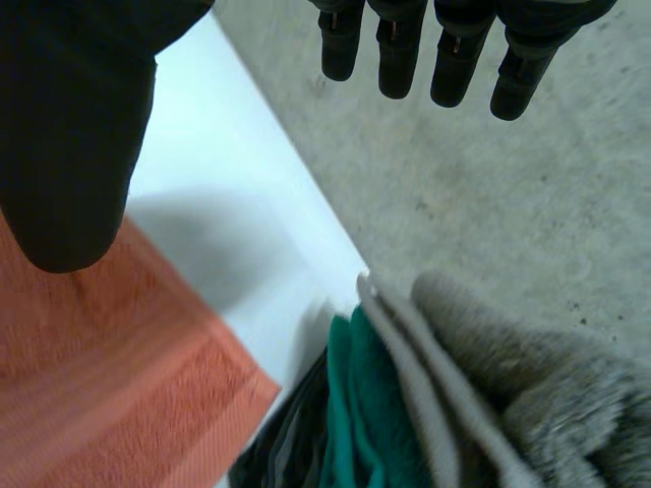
how far between the point at [282, 166] and the point at [158, 301]
Give it in millimeters. Roughly is fine. 290mm
Depth comparison between the point at [178, 388] and the point at [282, 166]: which is farther? the point at [282, 166]
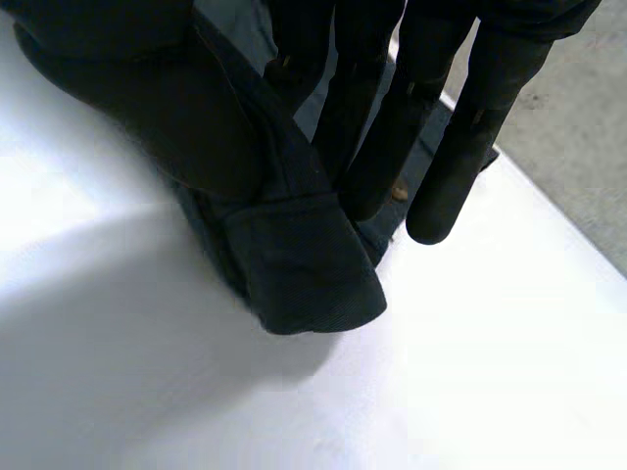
how far between the point at [379, 338] and the point at [272, 396]
Give it in millimeters. Roughly is fine. 66mm
Depth comparison between the point at [596, 362] and the point at [272, 396]: which is farther? the point at [596, 362]
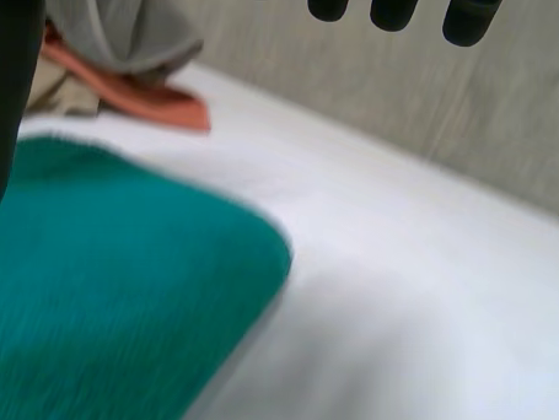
how far between the point at [549, 84] and the point at [297, 82]
Give it in millimeters. Roughly is fine. 347mm
Depth comparison between the point at [549, 84] and the point at [338, 283]: which is farther? the point at [549, 84]
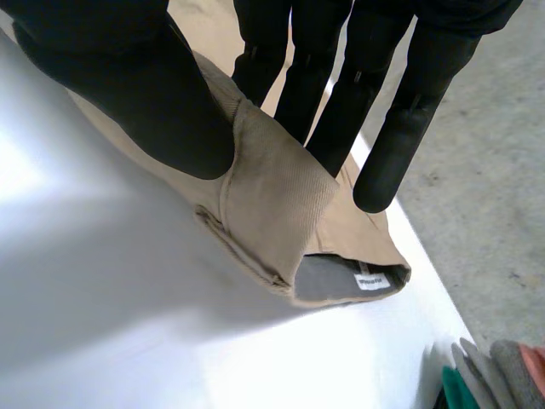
how far between the point at [77, 322] and the point at [291, 354]
Give it in millimeters. Roughly is fine. 145mm
Depth comparison between the point at [102, 150] and the point at [291, 354]: which is farther? the point at [291, 354]
